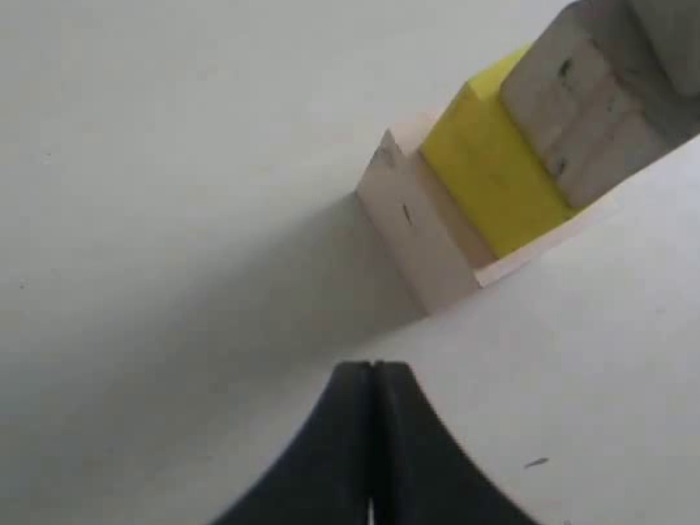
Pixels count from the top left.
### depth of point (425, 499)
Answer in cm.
7.4 centimeters

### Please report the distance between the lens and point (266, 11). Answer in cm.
37.0 centimeters

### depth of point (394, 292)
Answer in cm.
34.0 centimeters

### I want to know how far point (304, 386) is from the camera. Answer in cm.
32.0 centimeters

